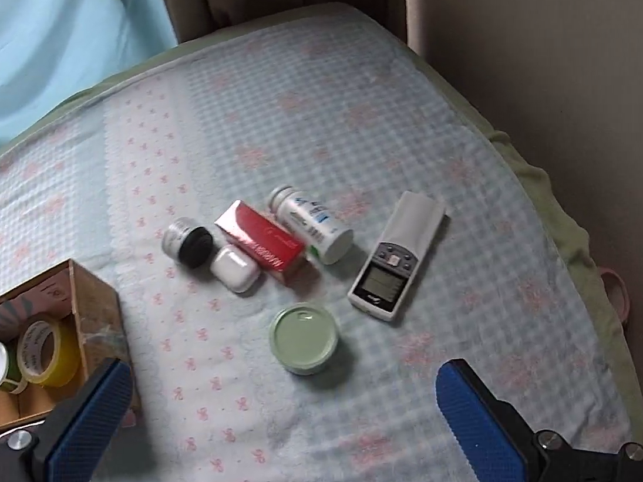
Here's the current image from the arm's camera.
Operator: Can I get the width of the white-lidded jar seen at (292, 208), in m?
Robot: Approx. 0.047 metres
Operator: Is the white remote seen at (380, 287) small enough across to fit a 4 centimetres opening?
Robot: No
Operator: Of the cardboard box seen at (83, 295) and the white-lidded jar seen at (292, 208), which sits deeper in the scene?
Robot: The white-lidded jar
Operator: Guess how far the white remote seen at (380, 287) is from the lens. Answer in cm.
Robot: Approx. 37.9 centimetres
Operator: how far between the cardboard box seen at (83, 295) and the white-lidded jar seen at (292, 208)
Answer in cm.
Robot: Approx. 25.4 centimetres
